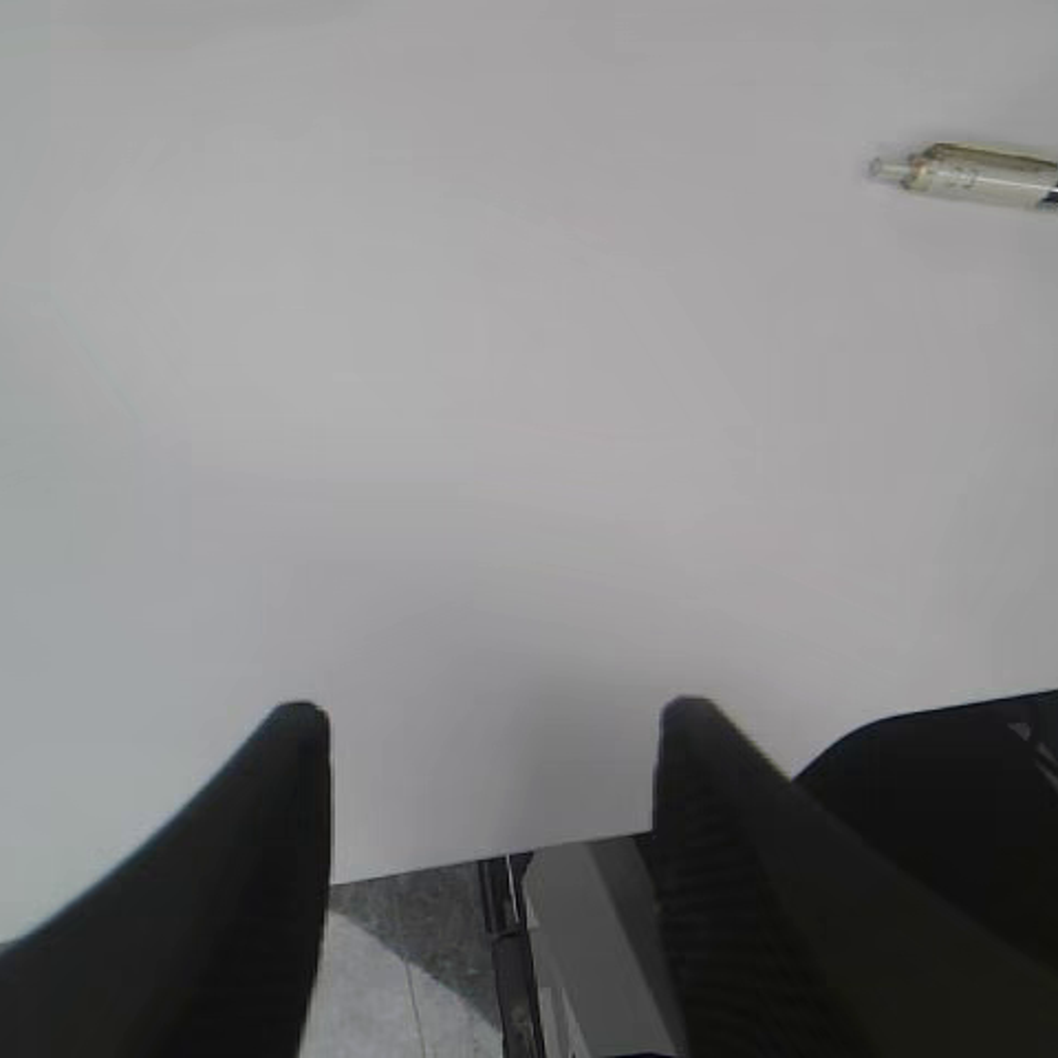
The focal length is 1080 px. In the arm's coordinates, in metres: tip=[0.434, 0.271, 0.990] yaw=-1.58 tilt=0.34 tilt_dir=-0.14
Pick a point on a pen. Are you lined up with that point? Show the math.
Pen: pixel (946, 170)
Going straight down, the gripper lands at: (452, 568)
Gap right in the picture ≈ 0.151 m
Gap up in the picture ≈ 0.125 m
Picture right, in the arm's axes = (cos(yaw), sin(yaw)) = (cos(-1.58), sin(-1.58)) = (-0.009, -1.000)
Picture up, in the arm's axes = (-sin(yaw), cos(yaw)) = (1.000, -0.009)
Move = gap right × picture right + gap up × picture up = 0.151 × (-0.009, -1.000) + 0.125 × (1.000, -0.009) = (0.124, -0.152) m
New position = tip + move = (0.434, 0.271) + (0.124, -0.152) = (0.558, 0.119) m
Length of the move = √(0.124² + (-0.152)²) = 0.196 m
Lined up (within 0.02 m)? 0.196 ≥ 0.02, so no
